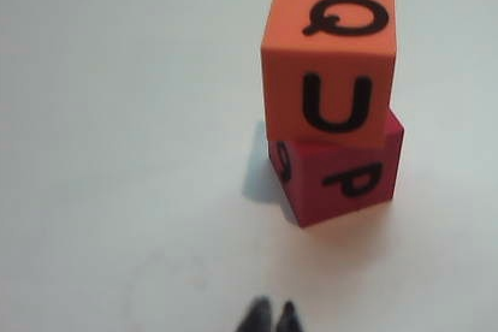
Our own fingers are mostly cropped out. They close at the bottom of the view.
<question>What's the distance from the claw tips to the stacked blocks, in cm? No need to be exact. Leave out the unit.</question>
<answer>13</answer>
